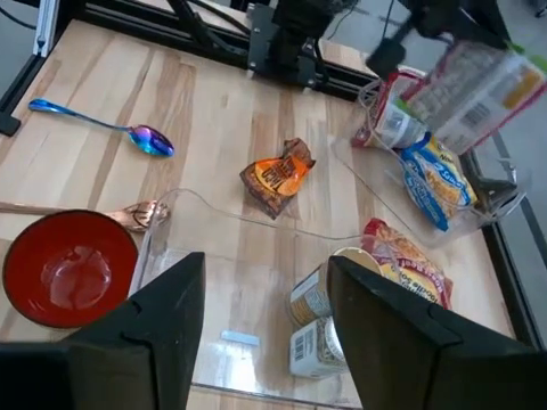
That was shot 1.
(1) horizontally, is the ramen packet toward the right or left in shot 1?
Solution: Right.
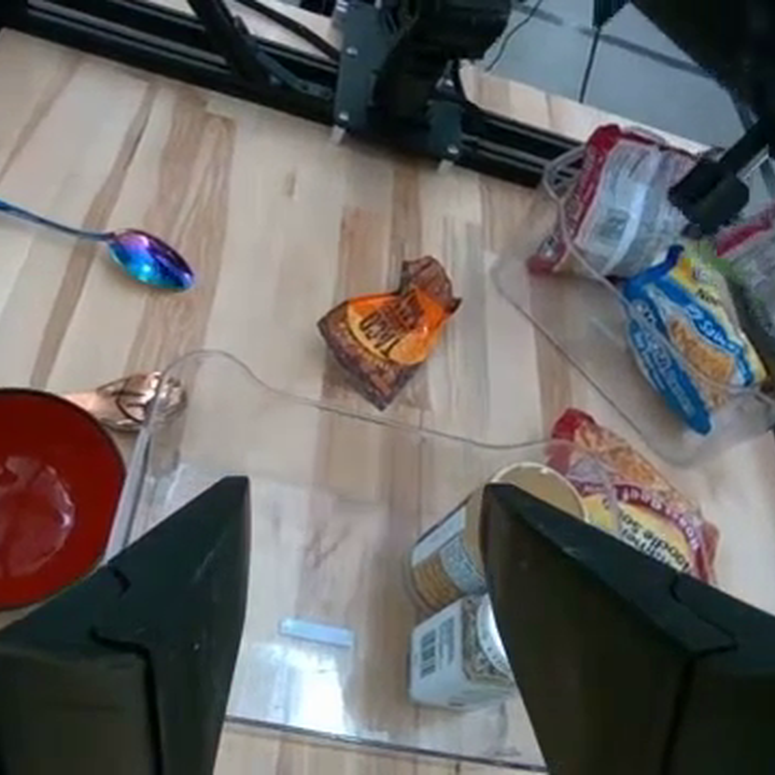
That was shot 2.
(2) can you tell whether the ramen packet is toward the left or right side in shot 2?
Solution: Right.
